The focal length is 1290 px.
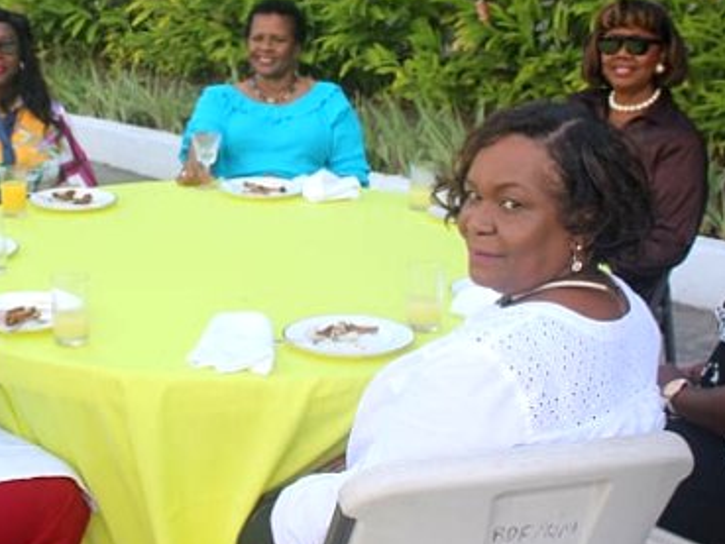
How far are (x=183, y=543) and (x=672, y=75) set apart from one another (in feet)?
7.13

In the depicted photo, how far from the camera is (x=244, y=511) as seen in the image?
245 centimetres

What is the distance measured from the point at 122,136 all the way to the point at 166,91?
2.40ft

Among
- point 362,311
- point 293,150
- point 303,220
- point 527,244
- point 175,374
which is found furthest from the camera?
point 293,150

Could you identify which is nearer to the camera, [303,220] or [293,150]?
[303,220]

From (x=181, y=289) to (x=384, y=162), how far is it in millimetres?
4078

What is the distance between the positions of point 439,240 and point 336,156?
1.29 metres

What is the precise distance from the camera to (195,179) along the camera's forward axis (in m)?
4.02

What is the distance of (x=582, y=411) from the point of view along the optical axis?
1.79m

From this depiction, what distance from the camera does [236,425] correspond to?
7.83 feet

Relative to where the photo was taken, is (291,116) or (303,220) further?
(291,116)

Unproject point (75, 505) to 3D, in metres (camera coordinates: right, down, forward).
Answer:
(-0.55, 0.45, 2.46)

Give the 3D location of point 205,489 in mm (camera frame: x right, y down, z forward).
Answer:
(-300, 417, 2456)

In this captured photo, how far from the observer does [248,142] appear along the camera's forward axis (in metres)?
4.47

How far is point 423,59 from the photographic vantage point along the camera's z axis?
688 cm

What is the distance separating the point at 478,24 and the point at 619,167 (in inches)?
187

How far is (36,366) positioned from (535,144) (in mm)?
1065

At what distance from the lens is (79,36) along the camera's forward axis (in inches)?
379

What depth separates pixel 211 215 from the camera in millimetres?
3636

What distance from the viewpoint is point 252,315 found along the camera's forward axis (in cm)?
257

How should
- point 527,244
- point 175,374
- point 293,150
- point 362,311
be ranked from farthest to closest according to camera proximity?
point 293,150 → point 362,311 → point 175,374 → point 527,244

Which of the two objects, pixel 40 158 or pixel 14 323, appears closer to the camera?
pixel 14 323

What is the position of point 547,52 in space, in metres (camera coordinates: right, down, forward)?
(0.91, -1.09, 6.54)
